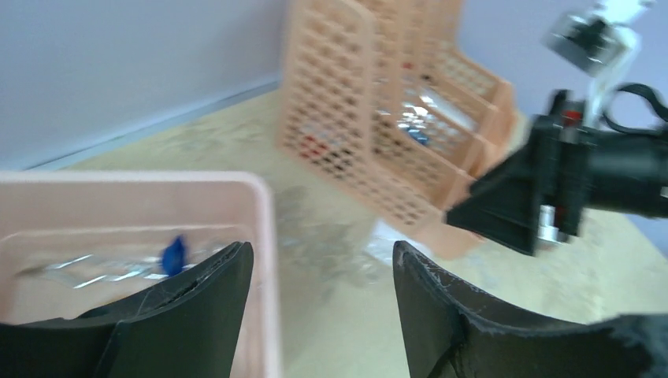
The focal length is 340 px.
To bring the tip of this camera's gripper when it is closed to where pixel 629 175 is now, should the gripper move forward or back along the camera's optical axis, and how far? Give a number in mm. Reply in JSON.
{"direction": "forward", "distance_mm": 63}

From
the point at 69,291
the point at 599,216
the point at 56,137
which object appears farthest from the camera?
the point at 599,216

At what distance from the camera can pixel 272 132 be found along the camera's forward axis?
53.7cm

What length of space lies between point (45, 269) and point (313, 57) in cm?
37.4

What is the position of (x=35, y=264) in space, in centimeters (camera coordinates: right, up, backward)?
(-33.3, -7.9, -36.8)

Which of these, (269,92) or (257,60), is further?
(269,92)

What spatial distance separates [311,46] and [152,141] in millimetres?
286

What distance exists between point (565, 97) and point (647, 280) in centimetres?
53.2

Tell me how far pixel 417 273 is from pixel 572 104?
203 millimetres

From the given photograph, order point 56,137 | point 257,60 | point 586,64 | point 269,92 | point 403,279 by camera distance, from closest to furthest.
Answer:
point 403,279, point 586,64, point 56,137, point 257,60, point 269,92

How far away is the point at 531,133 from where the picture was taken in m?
0.22

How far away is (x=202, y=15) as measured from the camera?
1.337 feet

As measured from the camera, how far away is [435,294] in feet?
0.28

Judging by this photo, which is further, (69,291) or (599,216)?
(599,216)

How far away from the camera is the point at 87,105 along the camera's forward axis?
0.42m

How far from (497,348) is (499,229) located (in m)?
0.23

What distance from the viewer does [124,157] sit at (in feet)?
1.52

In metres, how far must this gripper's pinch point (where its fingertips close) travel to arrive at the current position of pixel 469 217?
0.17

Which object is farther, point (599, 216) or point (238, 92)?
point (599, 216)

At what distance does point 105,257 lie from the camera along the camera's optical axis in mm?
388

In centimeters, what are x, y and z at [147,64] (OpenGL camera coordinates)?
(-23.9, 16.0, -41.9)

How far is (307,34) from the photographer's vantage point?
33.6cm

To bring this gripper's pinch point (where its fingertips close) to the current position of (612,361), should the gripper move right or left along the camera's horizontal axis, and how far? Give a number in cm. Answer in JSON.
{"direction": "right", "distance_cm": 3.7}

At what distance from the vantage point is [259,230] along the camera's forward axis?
0.32 metres

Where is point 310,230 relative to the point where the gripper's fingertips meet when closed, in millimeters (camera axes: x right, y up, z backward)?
(-32, -29, -330)

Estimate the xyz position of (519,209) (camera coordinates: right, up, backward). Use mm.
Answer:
(134, -13, -250)

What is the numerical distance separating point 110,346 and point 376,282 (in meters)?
0.43
